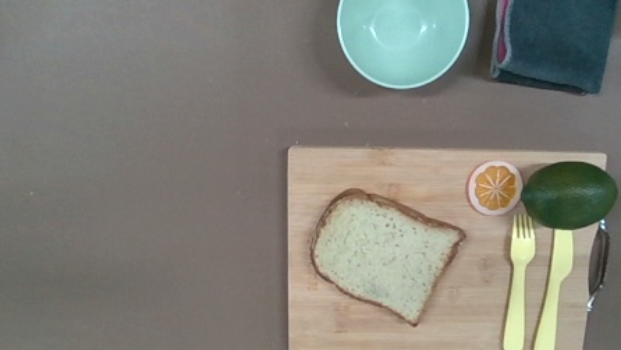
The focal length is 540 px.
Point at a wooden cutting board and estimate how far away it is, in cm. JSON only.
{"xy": [333, 326], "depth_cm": 59.6}
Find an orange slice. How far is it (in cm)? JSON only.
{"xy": [496, 181], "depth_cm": 55.4}
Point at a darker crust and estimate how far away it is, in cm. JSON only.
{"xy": [354, 194], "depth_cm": 55.0}
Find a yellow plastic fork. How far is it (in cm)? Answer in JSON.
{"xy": [521, 230], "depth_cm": 56.1}
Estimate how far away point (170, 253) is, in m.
0.592
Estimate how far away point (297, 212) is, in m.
0.568
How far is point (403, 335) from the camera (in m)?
0.598
